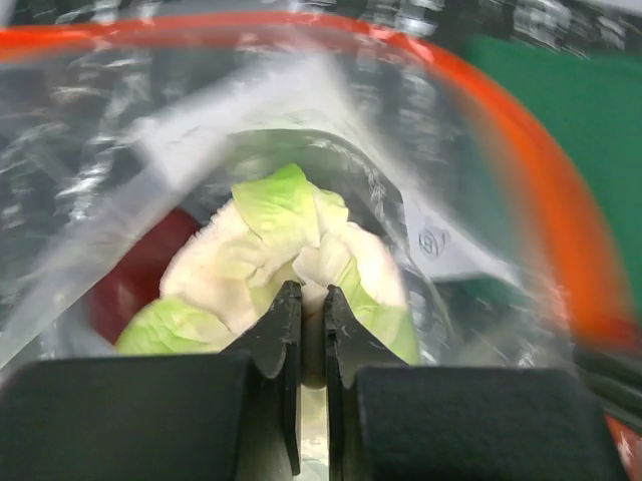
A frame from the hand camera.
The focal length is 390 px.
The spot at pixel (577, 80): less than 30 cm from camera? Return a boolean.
False
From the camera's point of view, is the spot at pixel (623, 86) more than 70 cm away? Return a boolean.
False
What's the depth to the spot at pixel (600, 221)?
Looks like 36 cm.
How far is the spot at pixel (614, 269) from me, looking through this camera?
35 cm.
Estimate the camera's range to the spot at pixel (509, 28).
It's roughly 39 cm from the lens.
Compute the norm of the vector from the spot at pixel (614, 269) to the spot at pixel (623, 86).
My estimate is 19 cm.
